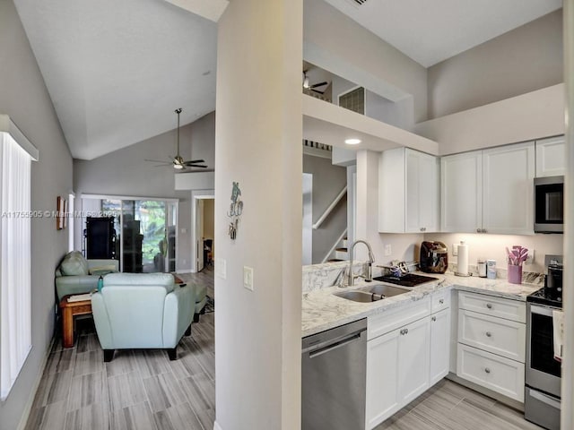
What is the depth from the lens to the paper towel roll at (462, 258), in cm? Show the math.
Edge pixels: (462, 240), (462, 276)
Physical size across the view ≈ 38.6 cm
Size in pixels = 276 - 240 = 36 px
Focal length ≈ 290 px
Distance from the camera = focal length × physical size / size in pixels = 290 × 38.6 / 36 = 310.9 cm
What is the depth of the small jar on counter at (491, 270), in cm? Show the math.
Edge pixels: (491, 259), (491, 279)
Physical size across the view ≈ 20.5 cm
Size in pixels = 279 - 259 = 20 px
Distance from the camera = focal length × physical size / size in pixels = 290 × 20.5 / 20 = 297.2 cm
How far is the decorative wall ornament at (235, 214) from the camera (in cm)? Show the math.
Edge pixels: (238, 182), (231, 239)
Physical size across the view ≈ 36.7 cm
Size in pixels = √((238 - 231)² + (239 - 182)²) = 57 px
Distance from the camera = focal length × physical size / size in pixels = 290 × 36.7 / 57 = 186.7 cm
